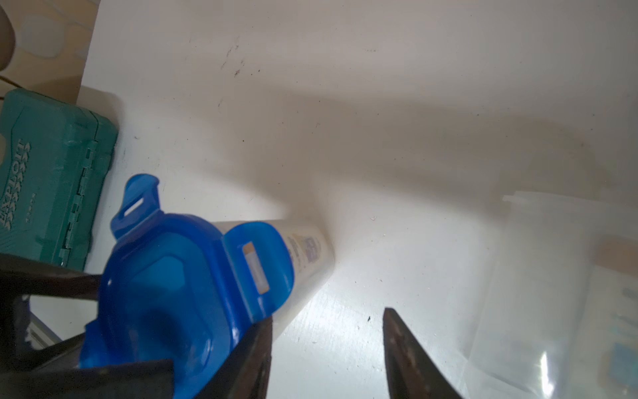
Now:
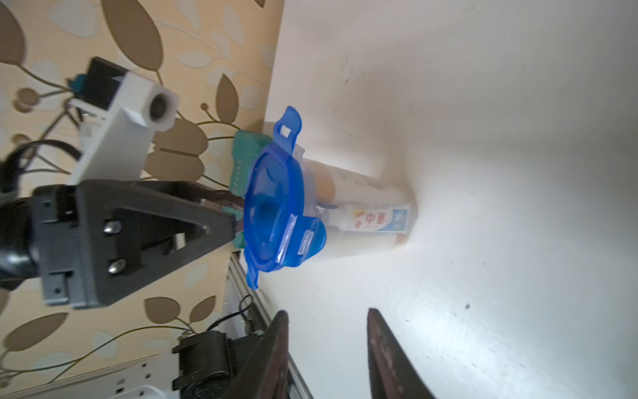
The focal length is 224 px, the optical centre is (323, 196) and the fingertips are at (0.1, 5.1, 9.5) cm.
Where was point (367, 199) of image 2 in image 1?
[289, 234]
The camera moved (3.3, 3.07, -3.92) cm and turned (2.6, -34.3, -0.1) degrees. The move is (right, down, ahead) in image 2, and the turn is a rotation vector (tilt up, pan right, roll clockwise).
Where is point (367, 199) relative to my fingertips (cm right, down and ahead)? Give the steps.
In image 1: (289, 234)
Lens distortion: small
Without the rotation = (289, 234) rotated by (-2.6, 34.3, 0.1) degrees = (431, 249)
Parallax in x = 431 - 367 = 64 px
Pixels from centre = 431 - 323 = 108 px
Depth = (focal length * move right - pixels from centre * move ahead) / parallax = (224 * 3.3 - 108 * (-3.92)) / 64 = (739.2 - (-423.36)) / 64 = 1162.56 / 64 = 18.2 cm
Right of the camera = (x - centre x) * depth / focal length = (367 - 323) * 18.2 / 224 = 3.6 cm
Down from the camera = (y - centre y) * depth / focal length = (199 - 196) * 18.2 / 224 = 0.2 cm
From the fingertips = (right, down, depth) - fingertips = (3.6, 0.2, 18.2) - (0.1, 5.1, 9.5) = (3.5, -4.9, 8.7) cm
Would closing now pinch that exact spot? no
